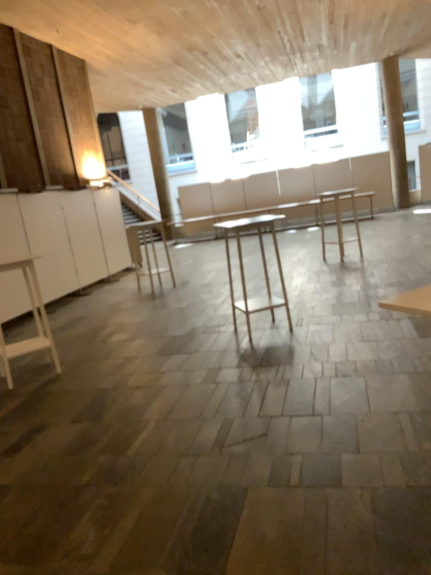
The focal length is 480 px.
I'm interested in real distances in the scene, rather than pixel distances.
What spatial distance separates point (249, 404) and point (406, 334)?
1.78 m

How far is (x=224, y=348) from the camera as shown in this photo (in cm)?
478

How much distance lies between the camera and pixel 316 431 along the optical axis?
2.98 metres

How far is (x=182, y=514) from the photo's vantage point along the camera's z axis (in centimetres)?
238

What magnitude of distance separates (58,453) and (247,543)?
5.25ft

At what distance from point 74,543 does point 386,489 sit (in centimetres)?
152

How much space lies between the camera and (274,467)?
8.71 feet

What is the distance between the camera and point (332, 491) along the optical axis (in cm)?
237

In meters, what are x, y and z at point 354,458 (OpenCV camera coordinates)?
(0.76, 0.96, 2.63)

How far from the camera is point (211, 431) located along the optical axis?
10.4 feet

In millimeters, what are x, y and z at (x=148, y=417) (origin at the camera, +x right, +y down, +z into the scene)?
(-483, 995, 3521)

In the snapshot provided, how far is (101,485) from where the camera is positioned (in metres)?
2.76

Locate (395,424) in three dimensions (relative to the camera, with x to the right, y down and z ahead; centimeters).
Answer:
(109, 87, 292)

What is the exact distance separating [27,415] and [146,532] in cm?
199

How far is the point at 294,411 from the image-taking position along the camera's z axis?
3.30m

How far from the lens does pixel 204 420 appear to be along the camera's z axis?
3359 mm
